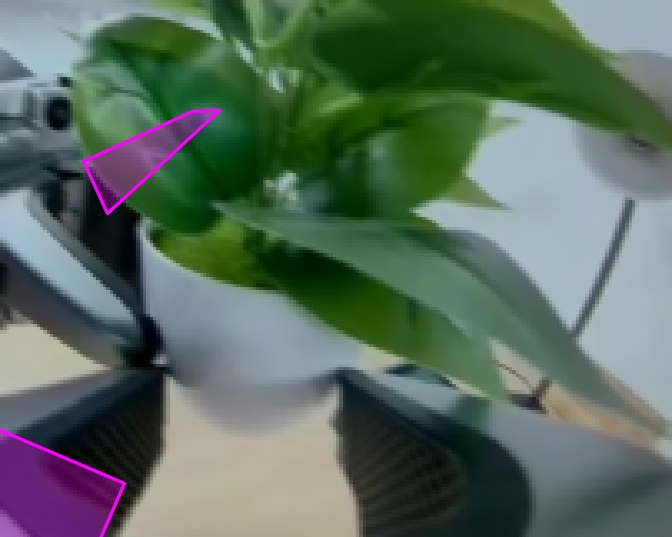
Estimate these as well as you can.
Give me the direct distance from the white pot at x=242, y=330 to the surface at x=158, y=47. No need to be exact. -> Around 8 centimeters, point to point.
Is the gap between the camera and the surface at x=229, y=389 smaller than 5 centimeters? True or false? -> false
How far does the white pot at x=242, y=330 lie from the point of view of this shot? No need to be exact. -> 8 centimeters, roughly.
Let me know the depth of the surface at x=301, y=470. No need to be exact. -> 33 centimeters.
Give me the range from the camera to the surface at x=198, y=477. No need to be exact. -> I'd say 28 centimeters.
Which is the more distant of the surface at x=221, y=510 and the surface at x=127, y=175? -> The surface at x=221, y=510 is further.
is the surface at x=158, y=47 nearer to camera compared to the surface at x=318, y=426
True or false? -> true
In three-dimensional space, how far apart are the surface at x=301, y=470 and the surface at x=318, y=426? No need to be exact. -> approx 7 centimeters
